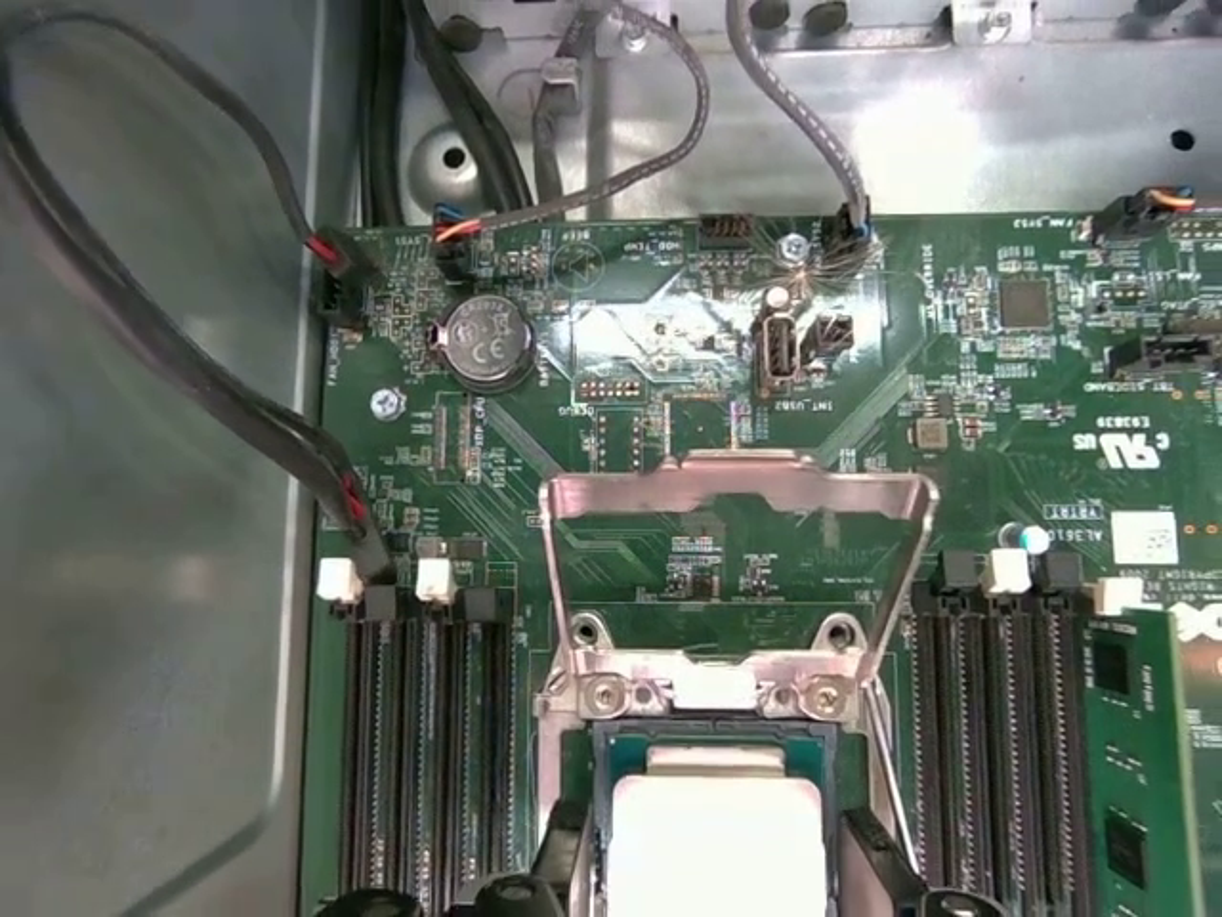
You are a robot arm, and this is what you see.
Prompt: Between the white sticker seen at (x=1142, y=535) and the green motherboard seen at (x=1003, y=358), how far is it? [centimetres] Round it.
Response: Around 5 cm

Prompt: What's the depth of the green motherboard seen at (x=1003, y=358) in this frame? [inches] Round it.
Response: Around 7 in

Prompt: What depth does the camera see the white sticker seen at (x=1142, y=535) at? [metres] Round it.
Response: Around 0.16 m

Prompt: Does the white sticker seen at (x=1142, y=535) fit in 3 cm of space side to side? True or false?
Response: True

